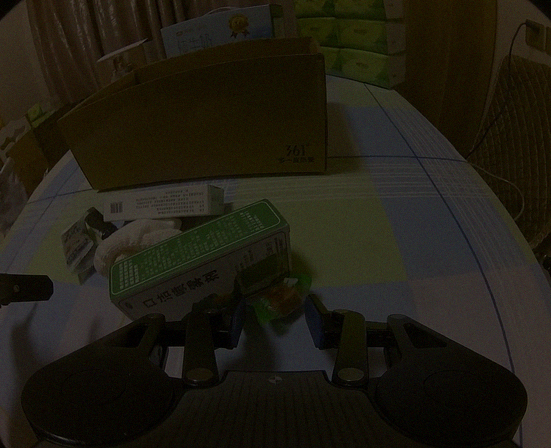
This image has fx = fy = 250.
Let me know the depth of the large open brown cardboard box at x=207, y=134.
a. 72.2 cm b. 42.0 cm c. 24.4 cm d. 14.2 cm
c
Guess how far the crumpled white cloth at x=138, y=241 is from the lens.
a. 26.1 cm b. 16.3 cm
b
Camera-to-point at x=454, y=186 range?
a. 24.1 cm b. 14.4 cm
a
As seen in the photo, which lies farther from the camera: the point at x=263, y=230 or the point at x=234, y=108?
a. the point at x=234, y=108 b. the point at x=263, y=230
a
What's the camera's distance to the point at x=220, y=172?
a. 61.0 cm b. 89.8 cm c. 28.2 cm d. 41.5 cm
c
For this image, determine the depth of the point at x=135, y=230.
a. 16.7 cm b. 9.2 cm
a
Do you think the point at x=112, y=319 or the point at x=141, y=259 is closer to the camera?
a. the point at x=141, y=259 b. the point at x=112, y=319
a
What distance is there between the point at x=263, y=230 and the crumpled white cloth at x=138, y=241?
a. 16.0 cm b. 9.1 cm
b
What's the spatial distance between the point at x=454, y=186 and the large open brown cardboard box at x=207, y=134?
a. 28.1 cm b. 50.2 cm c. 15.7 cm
a
